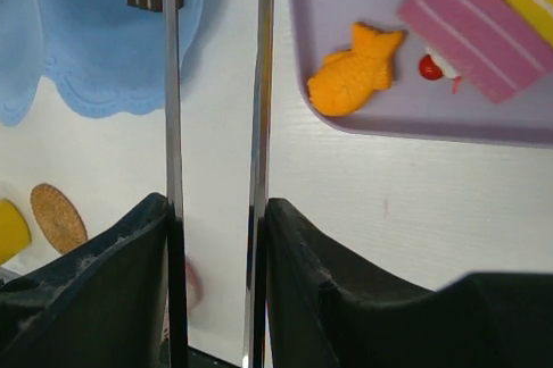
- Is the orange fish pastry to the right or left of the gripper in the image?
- Right
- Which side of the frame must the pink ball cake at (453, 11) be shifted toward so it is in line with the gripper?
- Left
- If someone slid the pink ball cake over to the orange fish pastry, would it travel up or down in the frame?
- Down
